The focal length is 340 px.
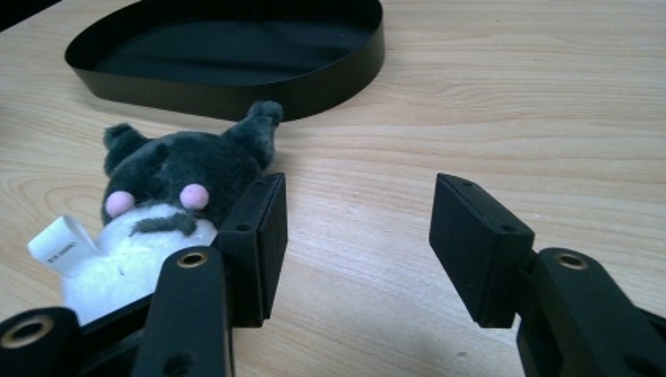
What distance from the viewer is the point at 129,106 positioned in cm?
27.8

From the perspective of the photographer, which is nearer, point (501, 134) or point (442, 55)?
point (501, 134)

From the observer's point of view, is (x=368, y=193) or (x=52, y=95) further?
(x=52, y=95)

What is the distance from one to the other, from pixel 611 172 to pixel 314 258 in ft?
0.47

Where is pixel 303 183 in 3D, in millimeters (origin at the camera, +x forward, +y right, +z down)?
(188, -15, -4)

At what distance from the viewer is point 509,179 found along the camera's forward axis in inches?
6.53

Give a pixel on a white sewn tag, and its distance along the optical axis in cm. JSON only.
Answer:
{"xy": [62, 242], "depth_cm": 10.3}

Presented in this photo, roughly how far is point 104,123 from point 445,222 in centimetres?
27.8

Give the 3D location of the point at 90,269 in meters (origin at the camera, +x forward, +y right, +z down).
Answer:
(0.104, -0.074, 0.025)

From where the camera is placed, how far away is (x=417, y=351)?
4.86 inches

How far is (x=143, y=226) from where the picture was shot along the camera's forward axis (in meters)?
0.12

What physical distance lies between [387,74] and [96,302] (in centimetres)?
21.4

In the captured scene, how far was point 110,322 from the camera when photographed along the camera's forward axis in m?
0.06

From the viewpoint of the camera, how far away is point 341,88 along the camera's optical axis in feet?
0.73

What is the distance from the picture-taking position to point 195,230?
12.4cm

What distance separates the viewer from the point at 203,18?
1.196ft

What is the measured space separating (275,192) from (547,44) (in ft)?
0.78

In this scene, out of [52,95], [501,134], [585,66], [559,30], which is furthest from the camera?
[52,95]
